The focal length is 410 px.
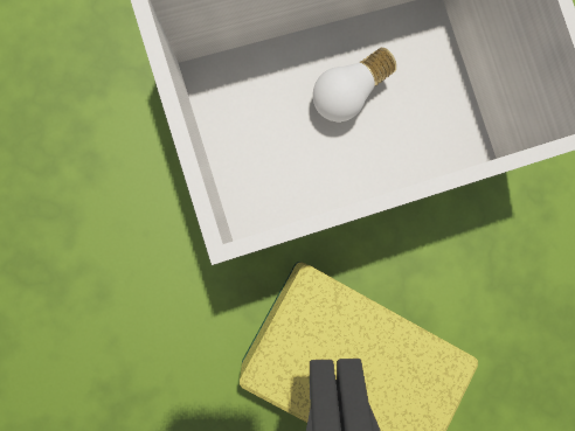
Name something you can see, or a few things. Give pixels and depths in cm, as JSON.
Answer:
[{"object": "bin", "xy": [407, 130], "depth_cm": 20.5}, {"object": "bulb", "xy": [351, 85], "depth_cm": 17.9}, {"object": "sponge", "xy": [355, 327], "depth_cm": 16.9}]

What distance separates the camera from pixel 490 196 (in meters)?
0.210

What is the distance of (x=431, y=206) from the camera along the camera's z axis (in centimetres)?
20.7

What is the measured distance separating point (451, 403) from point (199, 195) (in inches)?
5.27

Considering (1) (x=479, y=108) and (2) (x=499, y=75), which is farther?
(1) (x=479, y=108)

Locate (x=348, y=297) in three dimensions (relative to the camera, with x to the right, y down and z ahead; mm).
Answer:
(25, 34, 169)

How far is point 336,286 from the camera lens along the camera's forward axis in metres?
0.169

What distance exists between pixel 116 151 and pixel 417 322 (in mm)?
169

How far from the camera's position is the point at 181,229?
7.76 inches

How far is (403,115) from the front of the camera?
206 mm

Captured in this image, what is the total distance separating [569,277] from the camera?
0.210 meters

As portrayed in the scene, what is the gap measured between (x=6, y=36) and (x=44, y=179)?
0.233 feet

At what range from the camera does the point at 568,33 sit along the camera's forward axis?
0.479 ft

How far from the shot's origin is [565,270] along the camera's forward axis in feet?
0.689

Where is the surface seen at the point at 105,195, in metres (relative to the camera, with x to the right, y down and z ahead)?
(-0.086, -0.009, 0.195)

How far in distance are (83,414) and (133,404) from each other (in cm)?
2.3
